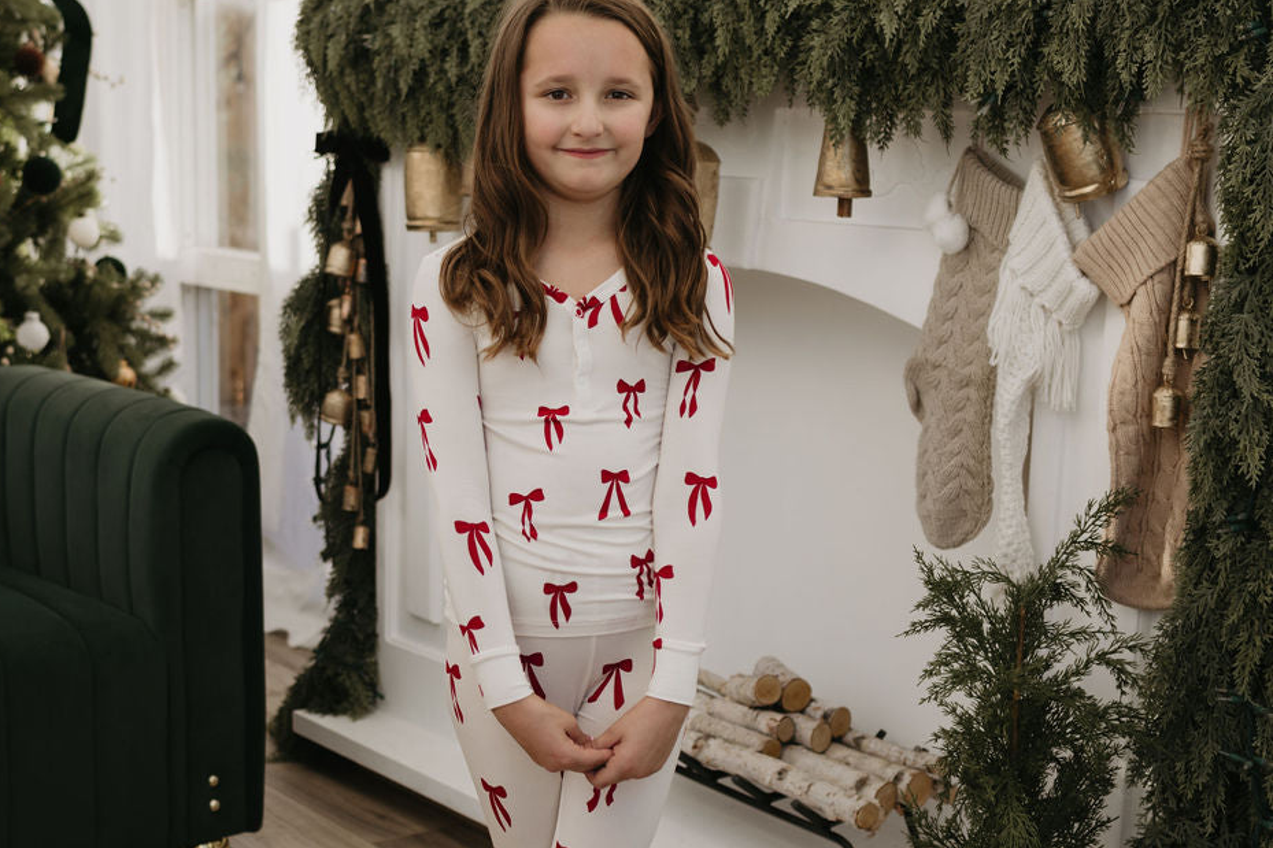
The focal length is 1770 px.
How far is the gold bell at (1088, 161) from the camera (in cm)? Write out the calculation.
Edge pixels: (1051, 109), (1075, 201)
Physical size ≈ 11.0 cm
Size in pixels = √((1075 - 1051)² + (201 - 109)²) = 95 px
Depth = focal length × physical size / size in pixels = 1770 × 11.0 / 95 = 204.9 cm
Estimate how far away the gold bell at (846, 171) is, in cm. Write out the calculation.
Edge pixels: (853, 133), (839, 217)
Physical size ≈ 11.2 cm
Size in pixels = √((853 - 839)² + (217 - 133)²) = 85 px
Depth = focal length × physical size / size in pixels = 1770 × 11.2 / 85 = 233.2 cm
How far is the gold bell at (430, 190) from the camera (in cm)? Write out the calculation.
Edge pixels: (433, 148), (433, 235)
Physical size ≈ 14.8 cm
Size in pixels = 235 - 148 = 87 px
Depth = focal length × physical size / size in pixels = 1770 × 14.8 / 87 = 301.1 cm
